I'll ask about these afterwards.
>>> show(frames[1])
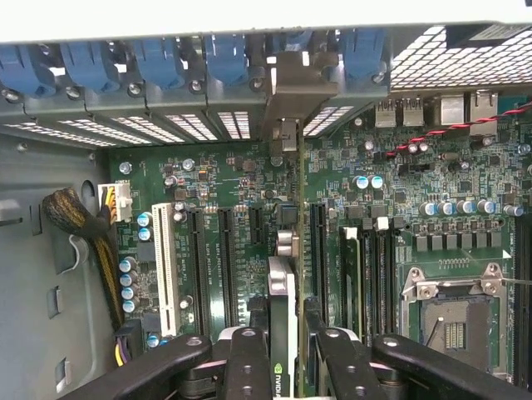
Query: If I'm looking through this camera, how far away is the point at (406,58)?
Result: 0.136 m.
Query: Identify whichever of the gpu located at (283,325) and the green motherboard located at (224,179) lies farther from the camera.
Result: The green motherboard.
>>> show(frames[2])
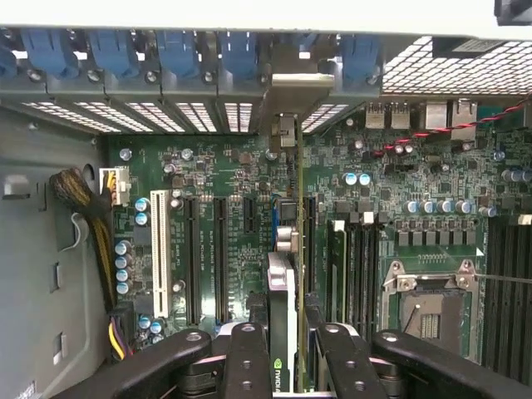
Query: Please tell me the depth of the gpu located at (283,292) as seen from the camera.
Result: 0.135 m.
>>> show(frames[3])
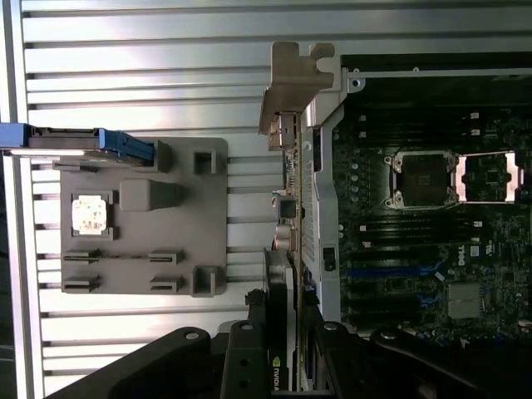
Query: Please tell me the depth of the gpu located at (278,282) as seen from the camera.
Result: 0.142 m.
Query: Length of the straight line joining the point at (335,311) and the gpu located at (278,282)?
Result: 0.150 m.
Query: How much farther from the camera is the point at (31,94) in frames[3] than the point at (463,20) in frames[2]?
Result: 0.354 m.
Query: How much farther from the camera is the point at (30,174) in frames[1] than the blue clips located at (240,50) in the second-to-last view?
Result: 0.044 m.
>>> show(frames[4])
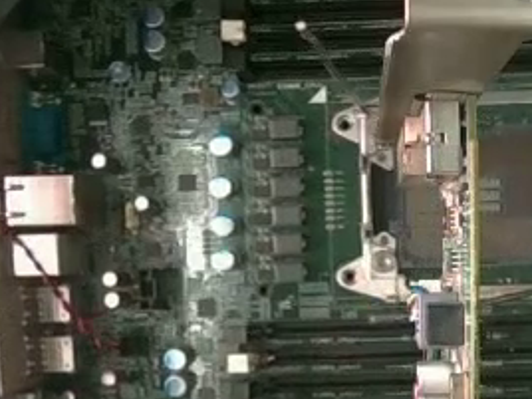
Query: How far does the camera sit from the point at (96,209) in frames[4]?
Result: 0.296 m.
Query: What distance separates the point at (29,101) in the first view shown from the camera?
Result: 0.107 m.
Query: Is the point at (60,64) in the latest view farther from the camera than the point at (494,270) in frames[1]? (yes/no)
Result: Yes.
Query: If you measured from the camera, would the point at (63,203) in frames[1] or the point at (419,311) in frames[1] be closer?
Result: The point at (63,203) in frames[1].
